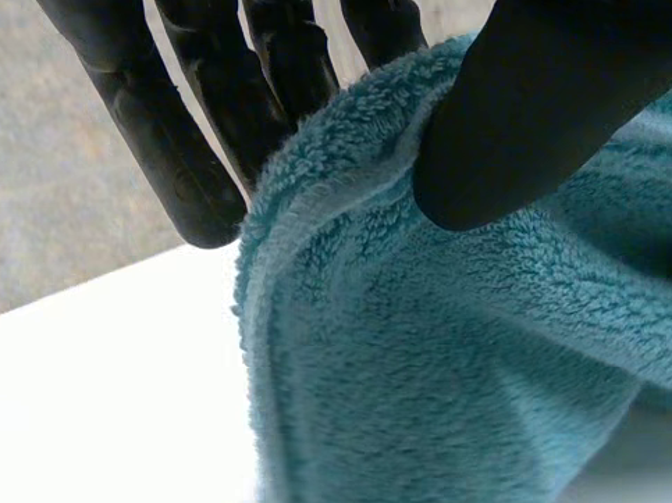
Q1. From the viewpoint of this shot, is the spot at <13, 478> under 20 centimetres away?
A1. no

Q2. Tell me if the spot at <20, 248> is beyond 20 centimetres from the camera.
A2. yes

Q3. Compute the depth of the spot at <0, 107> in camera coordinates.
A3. 57.8 centimetres

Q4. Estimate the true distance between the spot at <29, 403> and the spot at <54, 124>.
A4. 32.2 centimetres

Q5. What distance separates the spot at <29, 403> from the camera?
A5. 41.0 centimetres

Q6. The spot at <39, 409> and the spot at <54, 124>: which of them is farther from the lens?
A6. the spot at <54, 124>

